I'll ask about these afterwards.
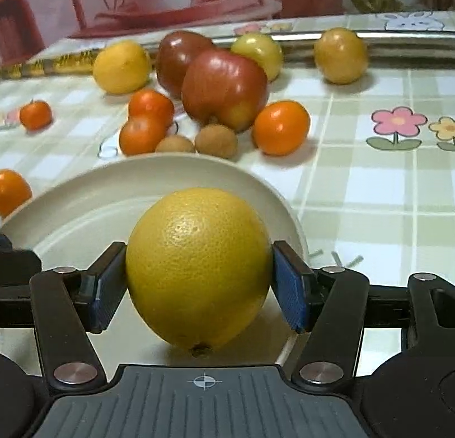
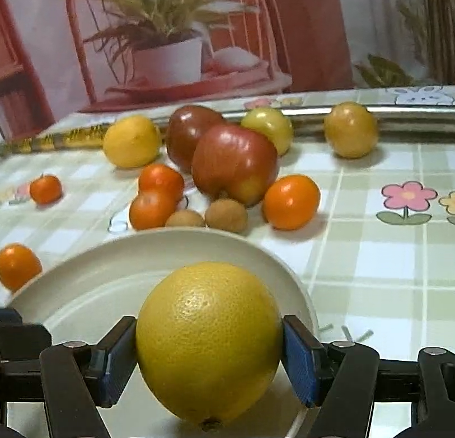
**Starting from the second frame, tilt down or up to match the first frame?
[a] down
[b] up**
[a]

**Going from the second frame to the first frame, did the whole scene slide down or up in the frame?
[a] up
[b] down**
[a]

